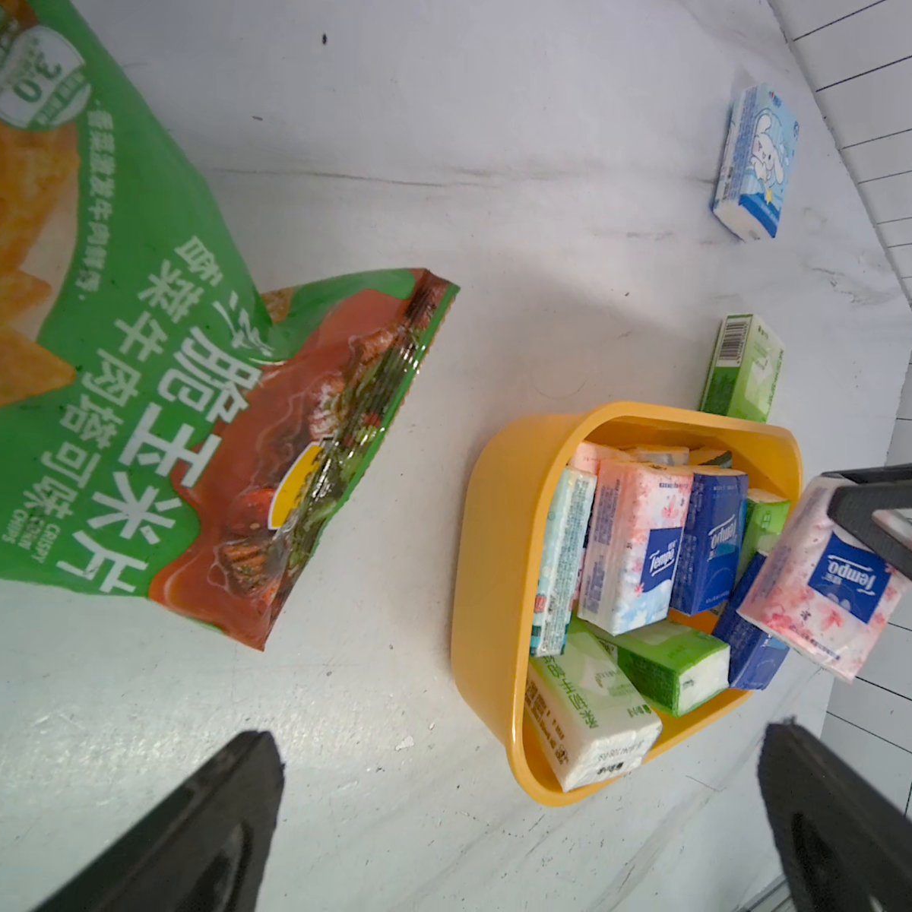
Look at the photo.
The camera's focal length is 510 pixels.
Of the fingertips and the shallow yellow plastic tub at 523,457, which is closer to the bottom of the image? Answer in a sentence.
The fingertips are closer to the bottom edge than the shallow yellow plastic tub at 523,457.

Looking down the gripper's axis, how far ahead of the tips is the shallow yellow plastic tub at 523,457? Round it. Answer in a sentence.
Looking down the gripper's axis, the fingertips are behind the shallow yellow plastic tub by 5 inches.

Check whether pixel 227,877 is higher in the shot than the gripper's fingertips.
No.

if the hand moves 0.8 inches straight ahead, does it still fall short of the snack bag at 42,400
Yes.

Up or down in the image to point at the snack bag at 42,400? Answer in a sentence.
For the jaws to point directly at the snack bag at 42,400, the camera frame direction is up.

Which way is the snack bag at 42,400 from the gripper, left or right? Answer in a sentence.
For alignment with the snack bag at 42,400, the direction of travel is left.

